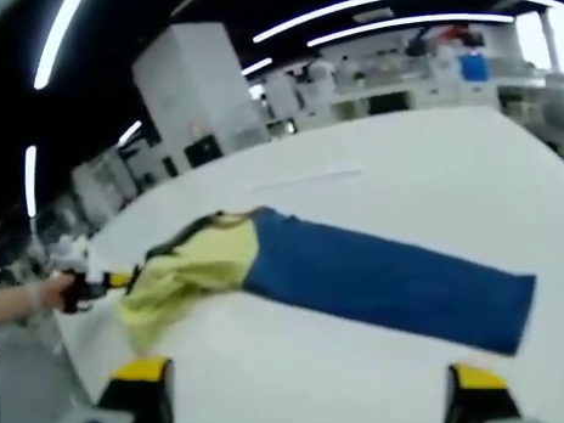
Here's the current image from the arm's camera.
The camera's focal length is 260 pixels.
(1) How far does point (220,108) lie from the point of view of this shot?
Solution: Around 295.5 cm.
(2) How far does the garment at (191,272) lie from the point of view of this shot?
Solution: Around 32.8 cm.
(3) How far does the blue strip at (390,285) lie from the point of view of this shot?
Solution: Around 22.3 cm.
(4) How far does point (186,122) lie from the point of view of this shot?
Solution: Around 295.5 cm.
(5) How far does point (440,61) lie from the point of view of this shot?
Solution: Around 169.3 cm.
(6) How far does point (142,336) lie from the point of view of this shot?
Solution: Around 27.2 cm.
